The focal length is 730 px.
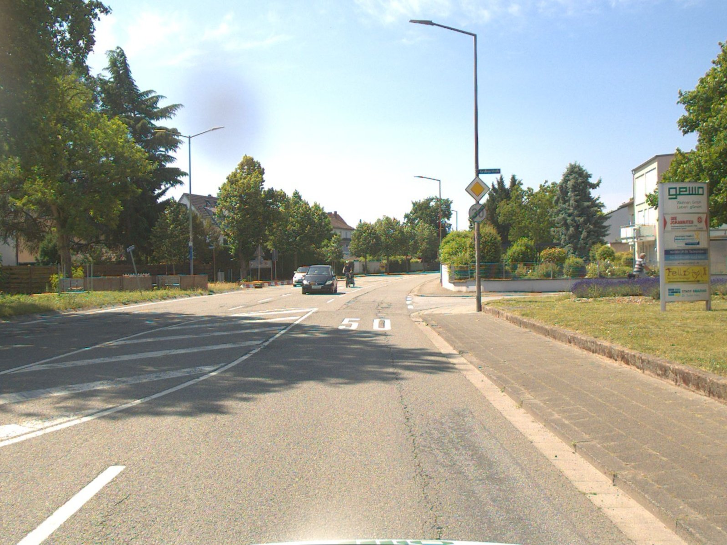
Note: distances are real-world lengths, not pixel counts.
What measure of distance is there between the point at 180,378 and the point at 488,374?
14.7 feet

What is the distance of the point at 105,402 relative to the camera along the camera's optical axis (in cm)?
841

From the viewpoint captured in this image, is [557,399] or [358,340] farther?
[358,340]

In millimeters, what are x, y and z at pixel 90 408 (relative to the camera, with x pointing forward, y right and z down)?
(8061, -3011, 1432)

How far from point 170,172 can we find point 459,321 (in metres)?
46.7

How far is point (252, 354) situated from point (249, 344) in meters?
1.83

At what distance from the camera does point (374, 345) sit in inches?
595

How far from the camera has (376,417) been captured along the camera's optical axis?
25.4ft

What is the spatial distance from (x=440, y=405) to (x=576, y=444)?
2.24 m

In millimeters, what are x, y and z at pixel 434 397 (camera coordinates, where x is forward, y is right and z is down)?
(8995, 871, 1462)

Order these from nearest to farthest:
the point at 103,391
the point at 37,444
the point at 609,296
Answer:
1. the point at 37,444
2. the point at 103,391
3. the point at 609,296

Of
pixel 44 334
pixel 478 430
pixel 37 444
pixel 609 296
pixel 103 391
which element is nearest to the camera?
pixel 37 444

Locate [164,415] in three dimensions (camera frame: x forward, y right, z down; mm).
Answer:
(7746, -2102, 1446)

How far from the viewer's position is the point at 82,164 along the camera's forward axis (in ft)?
142

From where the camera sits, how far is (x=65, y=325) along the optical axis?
2051cm

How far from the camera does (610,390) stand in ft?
28.7

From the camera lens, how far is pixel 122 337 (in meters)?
16.6

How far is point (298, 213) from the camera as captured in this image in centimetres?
7813

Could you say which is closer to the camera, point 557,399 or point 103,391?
point 557,399

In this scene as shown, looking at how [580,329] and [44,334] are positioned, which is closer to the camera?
[580,329]

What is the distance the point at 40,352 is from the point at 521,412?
9.51 m

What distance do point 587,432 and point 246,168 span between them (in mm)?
64473

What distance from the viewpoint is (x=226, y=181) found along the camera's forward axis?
6656 centimetres
